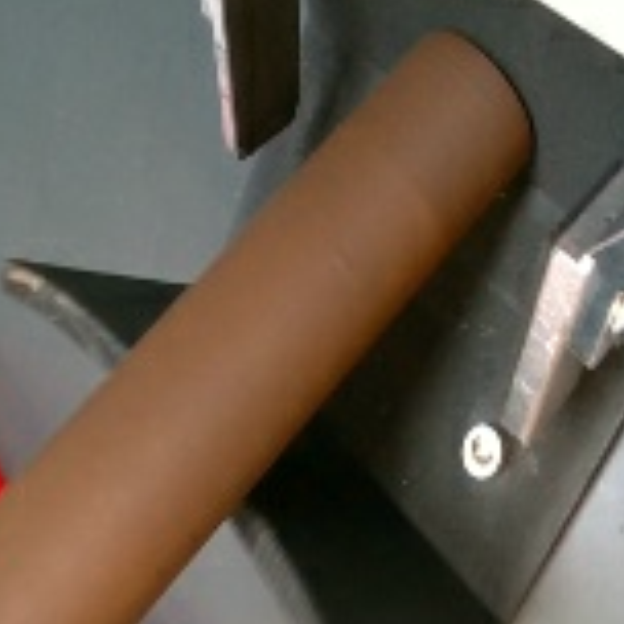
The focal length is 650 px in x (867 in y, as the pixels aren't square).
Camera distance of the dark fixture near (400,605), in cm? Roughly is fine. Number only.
14
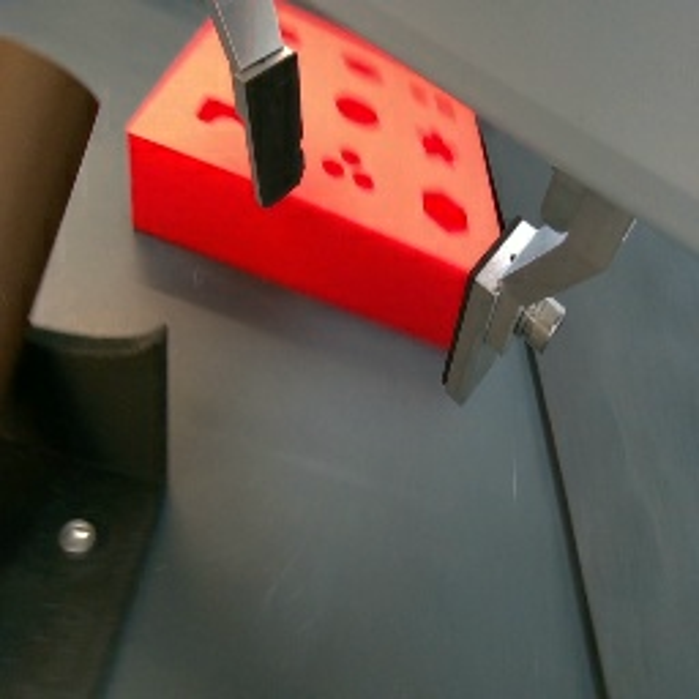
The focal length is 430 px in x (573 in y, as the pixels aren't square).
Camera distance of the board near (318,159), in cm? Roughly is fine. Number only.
27
